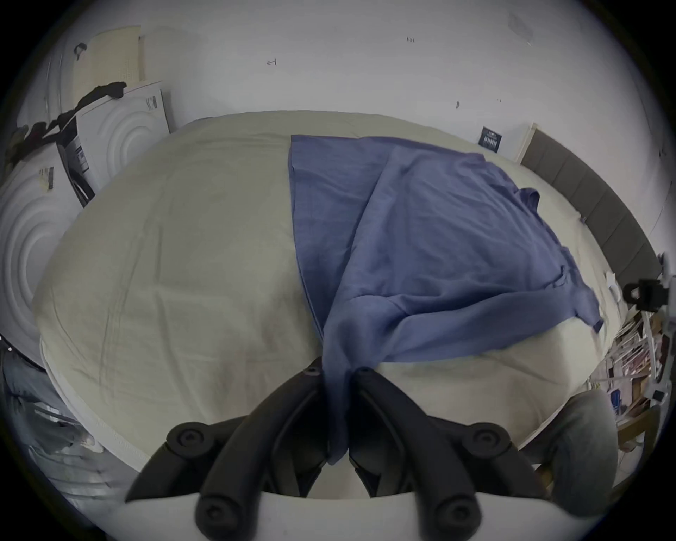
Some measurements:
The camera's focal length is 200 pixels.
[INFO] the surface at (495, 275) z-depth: 0.190 m
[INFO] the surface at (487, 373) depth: 0.131 m
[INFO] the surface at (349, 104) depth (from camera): 0.769 m
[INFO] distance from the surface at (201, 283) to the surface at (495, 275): 0.315 m
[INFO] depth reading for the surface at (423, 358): 0.135 m
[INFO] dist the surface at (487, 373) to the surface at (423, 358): 0.073 m
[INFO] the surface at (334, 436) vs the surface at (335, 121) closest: the surface at (334, 436)
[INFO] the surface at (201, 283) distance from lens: 0.159 m
